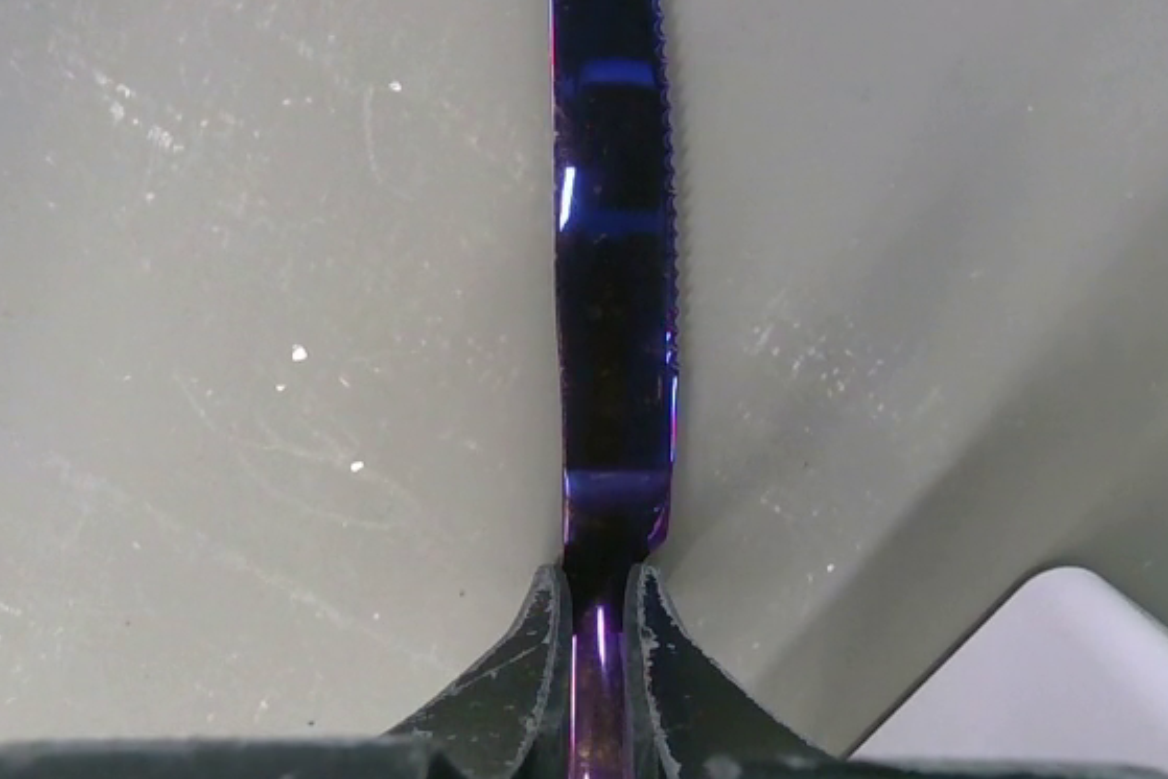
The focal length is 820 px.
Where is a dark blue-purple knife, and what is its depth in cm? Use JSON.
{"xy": [611, 101], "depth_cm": 11.8}
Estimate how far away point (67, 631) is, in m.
0.155
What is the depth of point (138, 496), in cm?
14.5
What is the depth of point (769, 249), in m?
0.129
